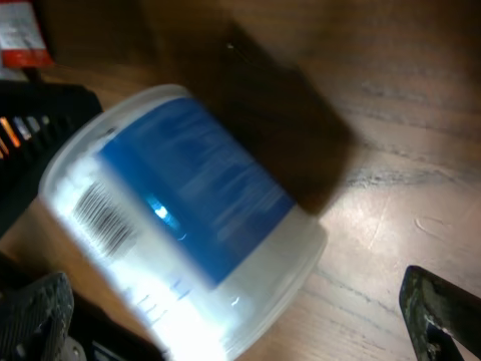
As the wrist camera sees it, which direction, right or left, takes the gripper away from contact with the red packet at [18, 35]?
right
If the red packet at [18, 35] were removed, would the number of items to the right of the gripper, from the camera's view, go down?
no
